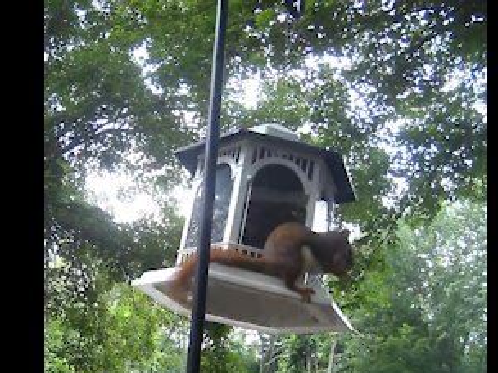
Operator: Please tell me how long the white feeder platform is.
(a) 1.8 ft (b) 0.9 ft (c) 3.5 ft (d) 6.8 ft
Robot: (b)
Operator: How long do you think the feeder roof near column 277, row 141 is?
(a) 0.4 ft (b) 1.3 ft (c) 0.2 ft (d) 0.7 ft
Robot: (d)
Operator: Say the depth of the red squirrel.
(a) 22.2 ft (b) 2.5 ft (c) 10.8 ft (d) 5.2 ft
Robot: (d)
